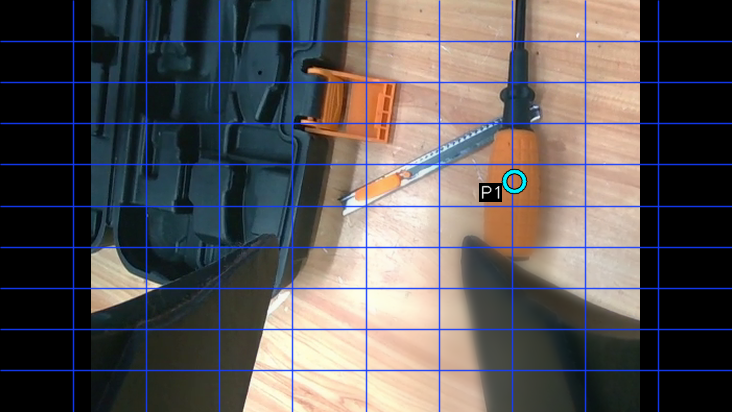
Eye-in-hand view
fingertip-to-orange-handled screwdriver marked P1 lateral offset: right 6.8 centimetres
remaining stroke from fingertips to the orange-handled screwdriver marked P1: 4.8 centimetres
